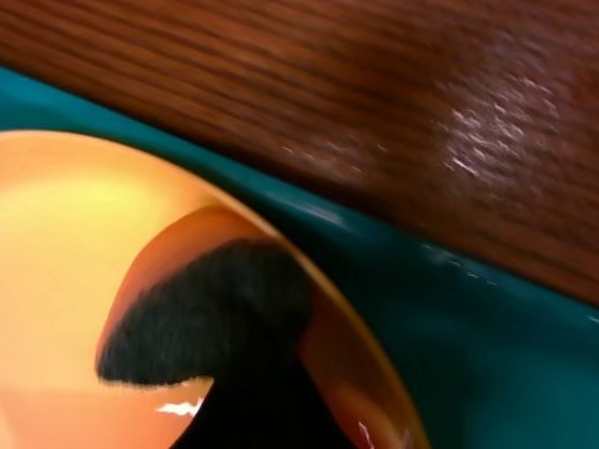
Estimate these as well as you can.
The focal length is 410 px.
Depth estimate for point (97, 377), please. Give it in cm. 11.4cm
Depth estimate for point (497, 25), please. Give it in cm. 9.1cm
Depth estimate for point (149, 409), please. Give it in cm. 11.7cm
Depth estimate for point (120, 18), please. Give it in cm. 10.6cm
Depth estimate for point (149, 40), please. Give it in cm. 10.5cm
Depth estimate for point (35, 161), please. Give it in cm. 10.5cm
